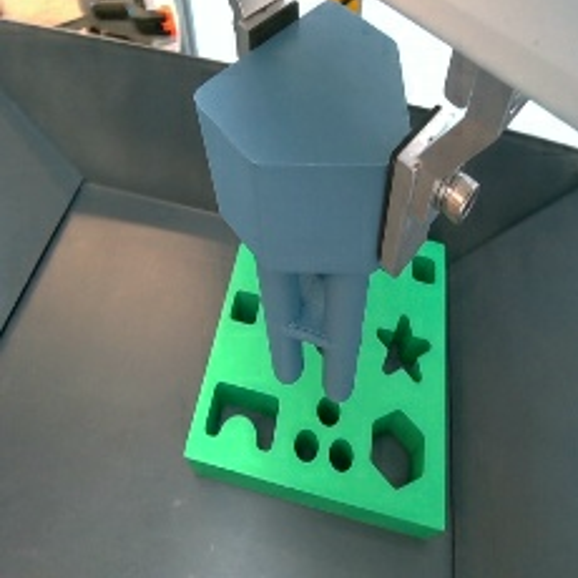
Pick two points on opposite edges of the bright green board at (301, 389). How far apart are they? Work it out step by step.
Actual span ≈ 23.2 cm
Edge pixels: (202, 389), (443, 389)
Apparent span = 443 − 202 = 241 px
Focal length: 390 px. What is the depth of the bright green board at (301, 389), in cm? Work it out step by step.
Depth = focal length × actual span ÷ apparent span = 390 × 23.2 ÷ 241 = 37.5 cm
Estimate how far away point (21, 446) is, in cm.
38.3
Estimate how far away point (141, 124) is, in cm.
47.3
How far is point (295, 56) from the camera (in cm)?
14.7
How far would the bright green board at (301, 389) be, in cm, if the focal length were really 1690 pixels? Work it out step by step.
Depth = focal length × actual span ÷ apparent span = 1690 × 23.2 ÷ 241 = 162.7 cm
